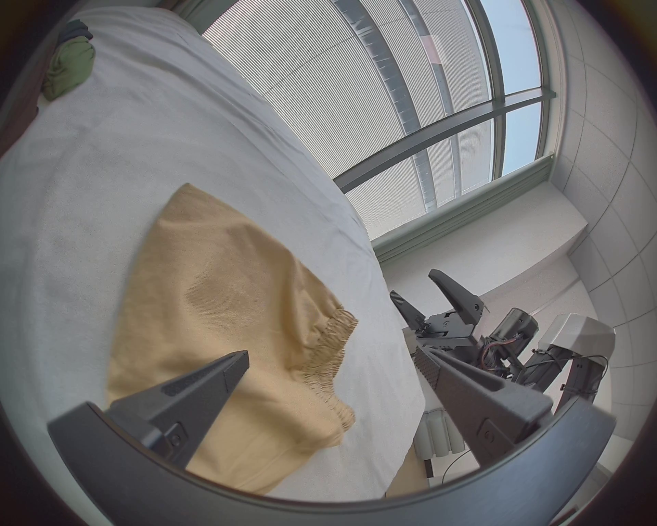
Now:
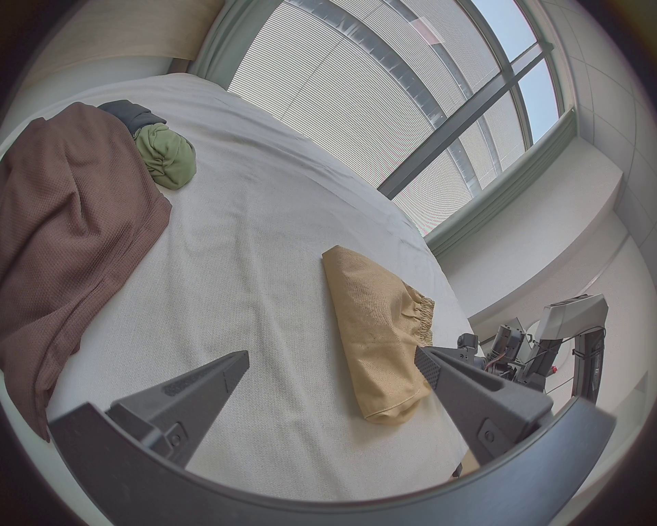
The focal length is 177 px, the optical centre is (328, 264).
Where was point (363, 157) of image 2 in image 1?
[324, 142]
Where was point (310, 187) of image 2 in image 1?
[224, 131]
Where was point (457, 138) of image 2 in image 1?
[425, 149]
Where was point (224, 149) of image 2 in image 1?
[136, 69]
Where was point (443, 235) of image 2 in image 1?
[390, 243]
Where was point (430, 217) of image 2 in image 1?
[380, 223]
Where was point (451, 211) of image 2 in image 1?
[402, 221]
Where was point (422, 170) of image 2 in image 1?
[382, 171]
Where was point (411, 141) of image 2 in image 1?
[379, 139]
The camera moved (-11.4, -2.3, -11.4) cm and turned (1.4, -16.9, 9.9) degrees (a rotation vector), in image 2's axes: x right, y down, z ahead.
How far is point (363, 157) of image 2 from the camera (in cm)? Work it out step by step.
Same point in image 1: (324, 142)
Lens distortion: too large to triangulate
Depth ≈ 119.7 cm
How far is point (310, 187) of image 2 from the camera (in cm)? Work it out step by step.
Same point in image 1: (224, 131)
Lens distortion: too large to triangulate
Depth ≈ 44.9 cm
